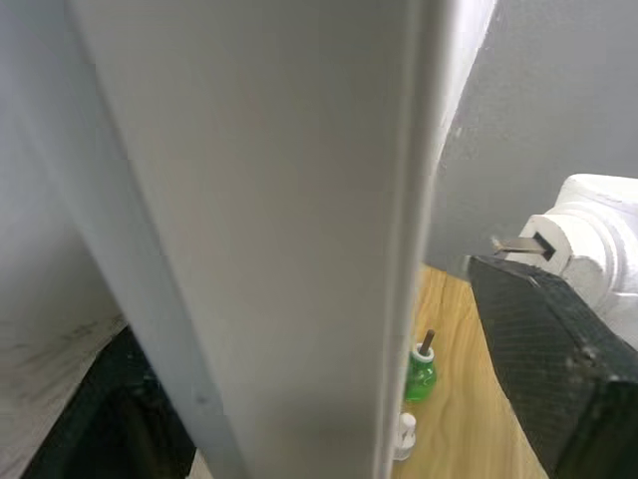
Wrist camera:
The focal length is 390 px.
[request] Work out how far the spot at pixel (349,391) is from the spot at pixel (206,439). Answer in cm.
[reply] ~2.6 cm
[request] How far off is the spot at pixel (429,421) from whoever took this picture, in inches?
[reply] Estimated at 13.9 in.
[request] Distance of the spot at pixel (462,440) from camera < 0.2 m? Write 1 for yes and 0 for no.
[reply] 0
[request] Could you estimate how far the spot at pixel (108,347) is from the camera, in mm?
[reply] Somewhere near 65 mm.
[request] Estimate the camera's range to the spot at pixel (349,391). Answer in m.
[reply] I'd estimate 0.061 m.
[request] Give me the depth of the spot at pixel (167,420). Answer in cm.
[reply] Looks like 6.3 cm.
